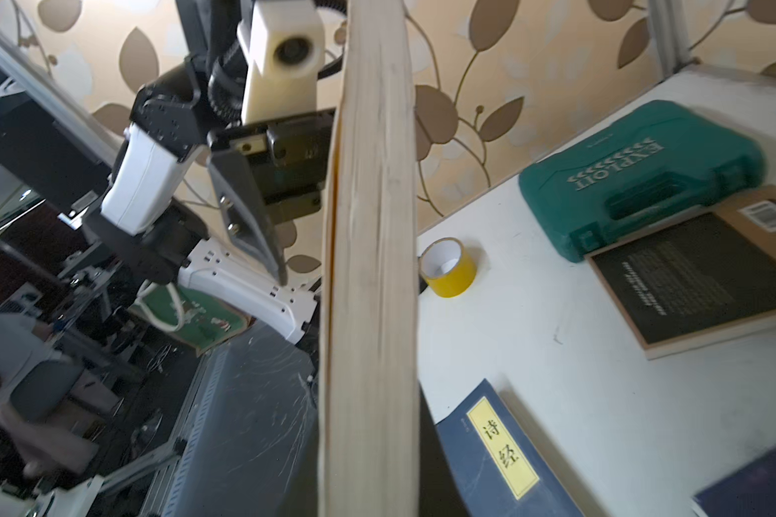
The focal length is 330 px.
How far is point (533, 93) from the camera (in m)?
0.69
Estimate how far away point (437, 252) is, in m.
0.63
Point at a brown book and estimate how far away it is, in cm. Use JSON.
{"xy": [723, 275], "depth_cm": 35.4}
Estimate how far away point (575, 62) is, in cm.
66.1
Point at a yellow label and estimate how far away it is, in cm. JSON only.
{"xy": [518, 472], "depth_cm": 33.7}
